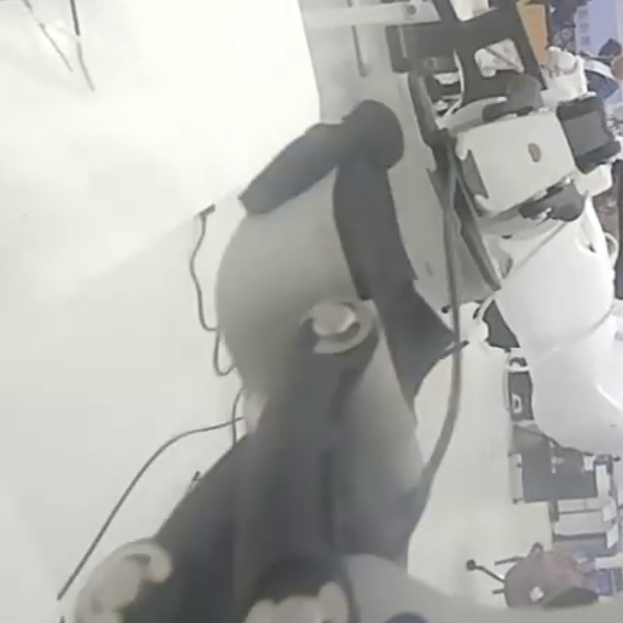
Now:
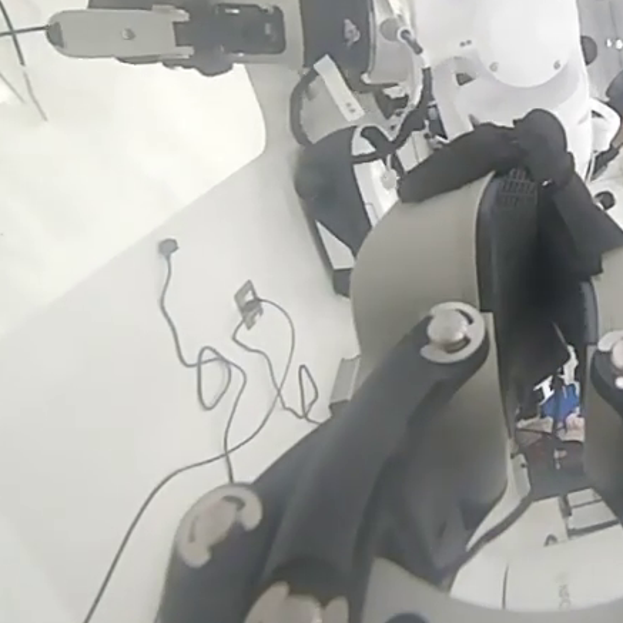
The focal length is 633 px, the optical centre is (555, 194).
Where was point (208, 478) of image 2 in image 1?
[212, 445]
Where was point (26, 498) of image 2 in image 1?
[29, 446]
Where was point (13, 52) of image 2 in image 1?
[67, 13]
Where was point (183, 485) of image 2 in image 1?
[185, 450]
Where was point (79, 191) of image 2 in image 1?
[119, 172]
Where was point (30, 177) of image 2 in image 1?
[69, 154]
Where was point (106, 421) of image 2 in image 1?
[118, 377]
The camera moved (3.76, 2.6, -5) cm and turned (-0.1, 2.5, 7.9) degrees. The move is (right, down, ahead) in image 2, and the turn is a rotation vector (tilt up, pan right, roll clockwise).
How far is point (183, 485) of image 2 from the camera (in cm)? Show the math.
Same point in image 1: (185, 450)
Lens distortion: small
With the camera's turn undone = (185, 450) rotated by (0.1, -2.5, -7.9) degrees = (187, 507)
Disparity in y = 507 - 485 = 22 px
Pixels from centre = 507 - 194 = 313 px
Depth = (focal length * move down - pixels from centre * move ahead) / disparity = (633 * 2.6 - 313 * (-5)) / 22 = (1645.8 - (-1565)) / 22 = 3210.8 / 22 = 145.9 cm
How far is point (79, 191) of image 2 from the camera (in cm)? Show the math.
Same point in image 1: (119, 172)
Lens distortion: small
With the camera's turn undone = (119, 172) rotated by (0.1, -2.5, -7.9) degrees = (78, 234)
Disparity in y = 234 - 191 = 43 px
Pixels from centre = 234 - 194 = 40 px
Depth = (focal length * move down - pixels from centre * move ahead) / disparity = (633 * 2.6 - 40 * (-5)) / 43 = (1645.8 - (-200)) / 43 = 1845.8 / 43 = 42.9 cm
